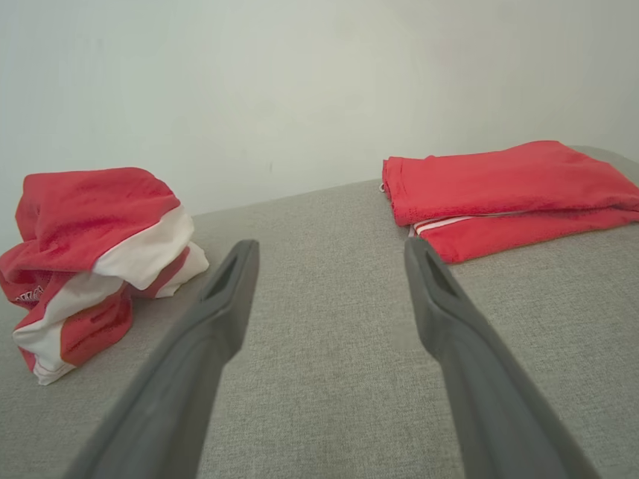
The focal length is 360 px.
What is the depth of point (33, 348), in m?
0.24
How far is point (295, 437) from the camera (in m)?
0.19
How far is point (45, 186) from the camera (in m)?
0.24
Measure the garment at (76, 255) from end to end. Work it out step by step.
True size ≈ 15.1 cm
Edges: (8, 299), (173, 194)
Size in the image = sqrt((173 - 8)^2 + (299 - 194)^2) = 196 px
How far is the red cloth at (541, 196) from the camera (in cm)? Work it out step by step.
True size ≈ 20.7 cm
Edges: (393, 213), (636, 186)
Size in the image = sqrt((636 - 393)^2 + (213 - 186)^2) = 244 px
Distance from the camera = focal length * true size / size in the image = 360 * 20.7 / 244 = 30.5 cm
